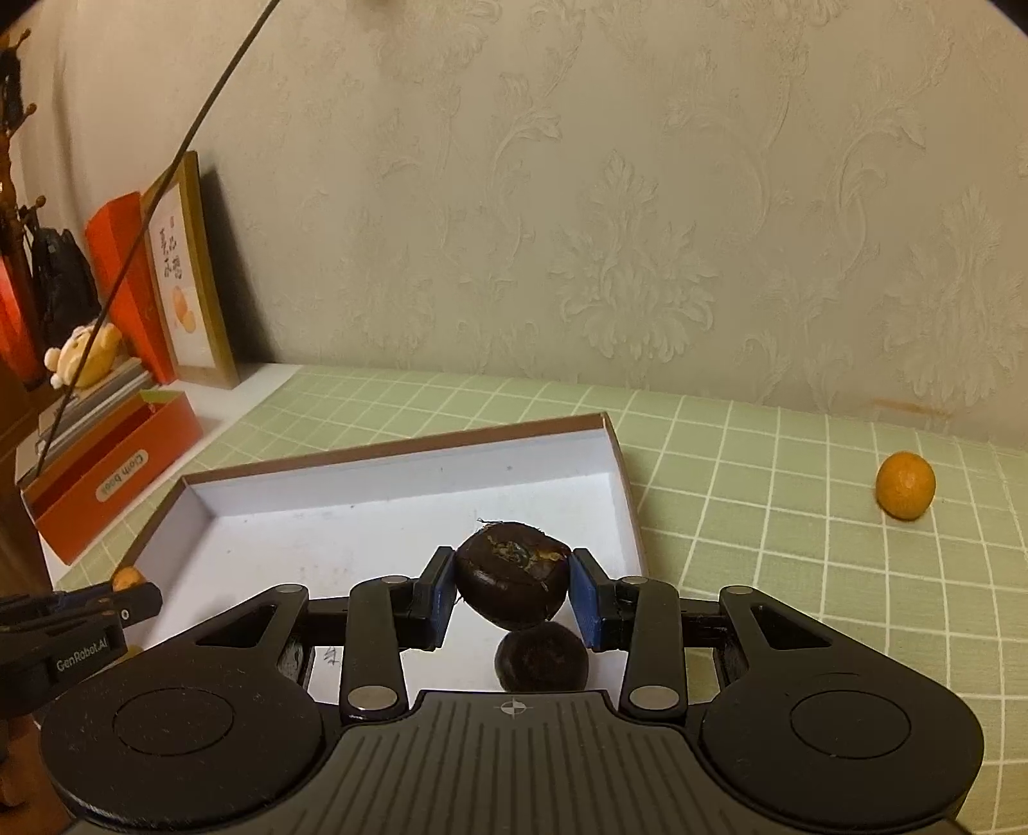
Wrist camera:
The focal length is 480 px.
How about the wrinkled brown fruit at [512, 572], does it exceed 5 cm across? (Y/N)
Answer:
N
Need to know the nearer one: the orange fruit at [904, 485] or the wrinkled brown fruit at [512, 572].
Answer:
the wrinkled brown fruit
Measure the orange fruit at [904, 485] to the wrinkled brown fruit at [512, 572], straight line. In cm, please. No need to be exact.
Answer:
around 23 cm
